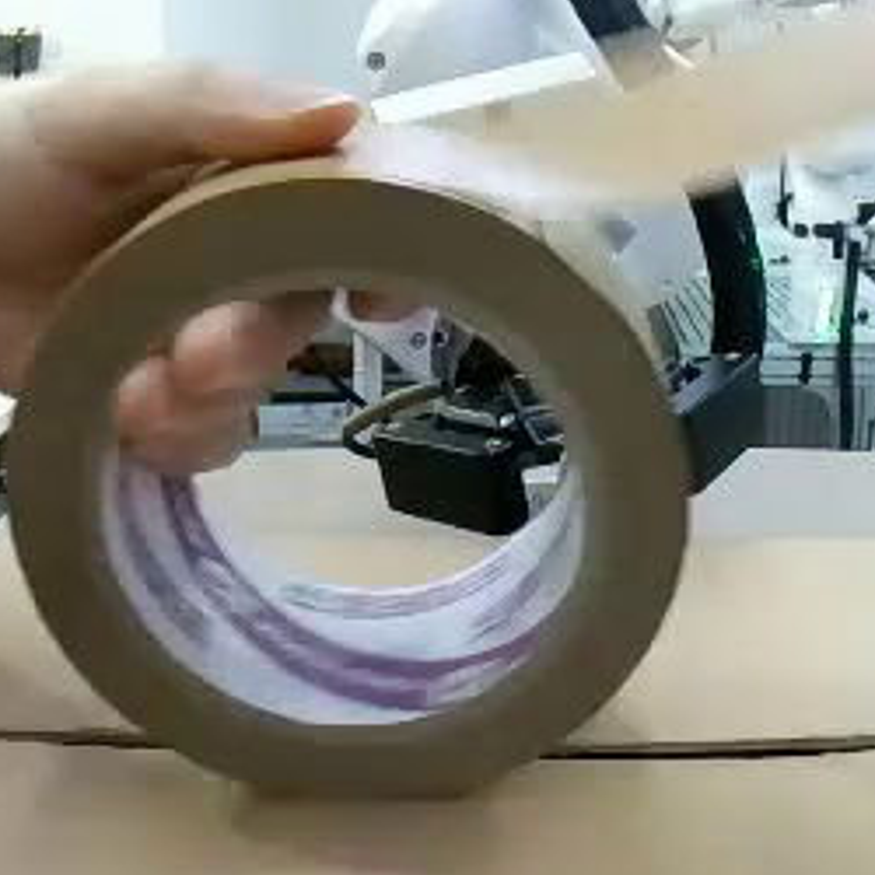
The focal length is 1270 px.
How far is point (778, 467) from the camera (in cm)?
79.4
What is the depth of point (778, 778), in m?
0.214
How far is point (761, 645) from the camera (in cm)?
28.1
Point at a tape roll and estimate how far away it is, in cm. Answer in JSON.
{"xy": [295, 684], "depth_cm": 22.9}
